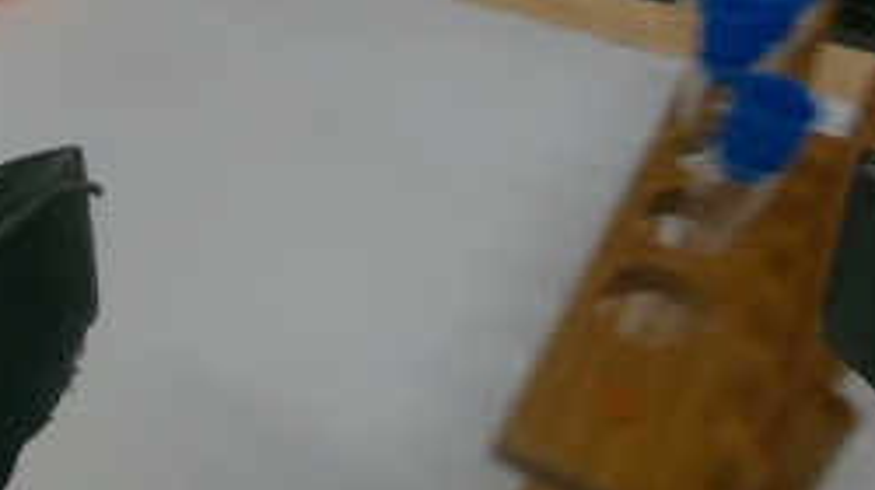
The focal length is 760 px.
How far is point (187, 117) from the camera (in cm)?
36.5
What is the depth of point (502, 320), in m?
0.263
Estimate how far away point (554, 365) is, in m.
0.149
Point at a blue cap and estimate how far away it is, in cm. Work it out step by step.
Position in the image: (771, 117)
Opposite edges: (745, 180), (785, 79)
Size in pixels = sqrt((785 - 745)**2 + (180 - 79)**2) = 109 px
Real size ~ 2.2 cm
Depth = focal length * real size / size in pixels = 760 * 2.2 / 109 = 15.3 cm
